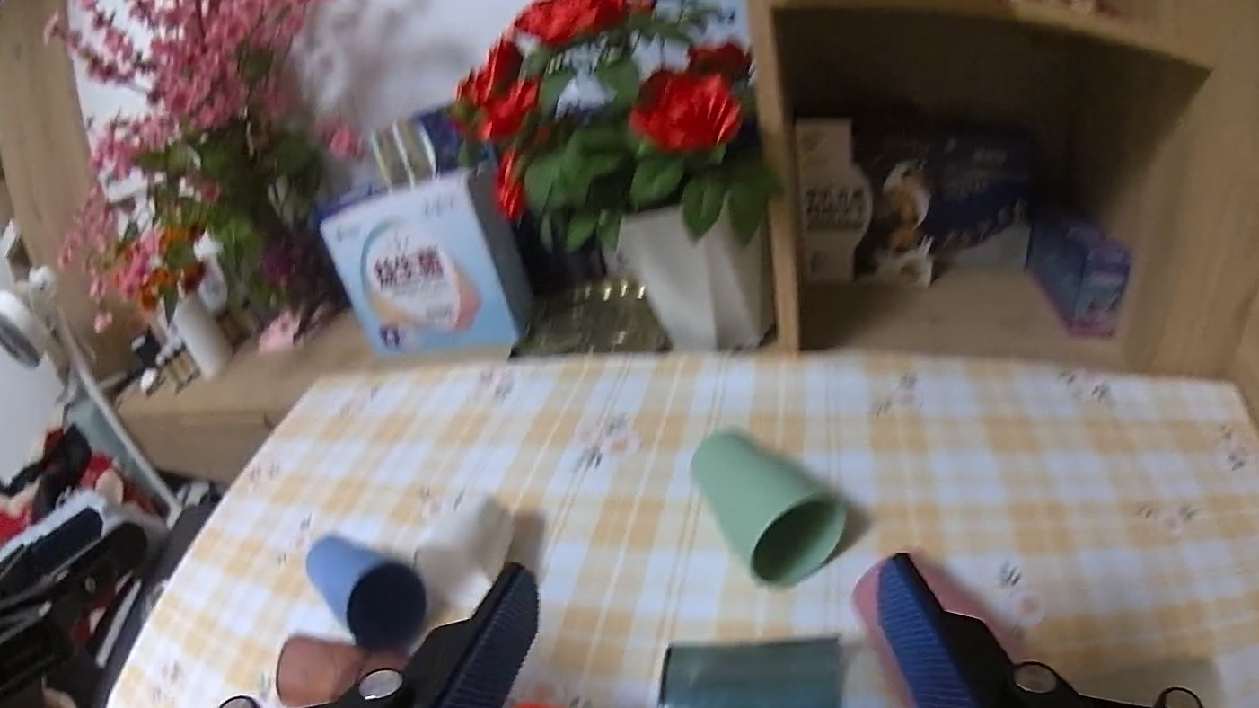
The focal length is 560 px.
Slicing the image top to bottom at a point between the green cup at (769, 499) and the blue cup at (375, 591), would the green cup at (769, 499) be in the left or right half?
Right.
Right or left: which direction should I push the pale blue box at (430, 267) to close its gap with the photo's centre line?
Right.
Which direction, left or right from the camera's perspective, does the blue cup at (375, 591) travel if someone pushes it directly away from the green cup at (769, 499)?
Left.
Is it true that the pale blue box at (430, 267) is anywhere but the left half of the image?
No.
